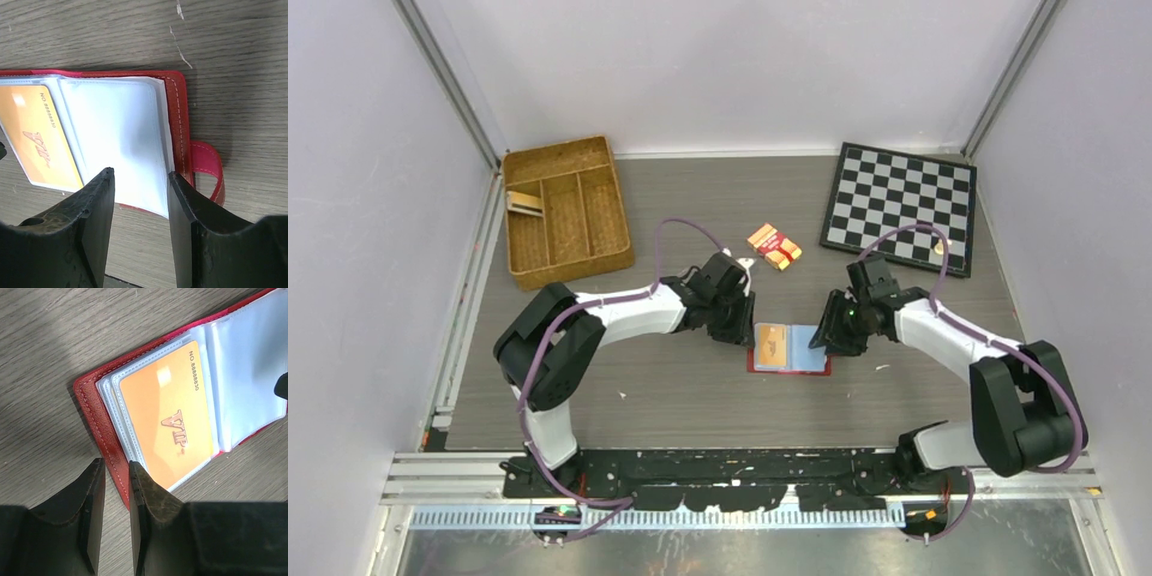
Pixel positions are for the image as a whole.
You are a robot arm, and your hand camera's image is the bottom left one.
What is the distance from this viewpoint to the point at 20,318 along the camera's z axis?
0.107 m

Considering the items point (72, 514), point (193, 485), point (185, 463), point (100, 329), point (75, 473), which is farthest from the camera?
point (193, 485)

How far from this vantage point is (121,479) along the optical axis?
16.4cm

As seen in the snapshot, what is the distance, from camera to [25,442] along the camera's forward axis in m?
0.129

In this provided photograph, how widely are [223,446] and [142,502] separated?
4.79 inches

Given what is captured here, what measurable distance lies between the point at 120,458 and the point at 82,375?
0.054m

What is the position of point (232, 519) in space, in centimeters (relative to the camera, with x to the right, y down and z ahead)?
(1.1, 1.1, 3.4)

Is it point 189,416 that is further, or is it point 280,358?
point 280,358

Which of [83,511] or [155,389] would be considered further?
[155,389]

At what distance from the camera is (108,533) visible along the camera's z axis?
18.7cm

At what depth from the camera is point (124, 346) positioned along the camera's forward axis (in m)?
0.137

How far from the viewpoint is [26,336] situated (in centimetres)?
11.1

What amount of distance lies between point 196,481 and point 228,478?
1.51 inches

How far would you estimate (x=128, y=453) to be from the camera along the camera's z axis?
150 mm

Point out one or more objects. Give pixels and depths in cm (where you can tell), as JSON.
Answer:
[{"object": "card holder", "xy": [96, 417], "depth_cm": 13.8}, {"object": "empty clear sleeve", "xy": [249, 372]}, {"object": "credit card", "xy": [169, 423], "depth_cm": 15.5}]

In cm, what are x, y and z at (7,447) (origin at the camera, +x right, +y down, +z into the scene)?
(-7.0, 0.8, 12.5)

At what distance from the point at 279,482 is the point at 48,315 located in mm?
277

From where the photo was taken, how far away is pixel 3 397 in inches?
4.55
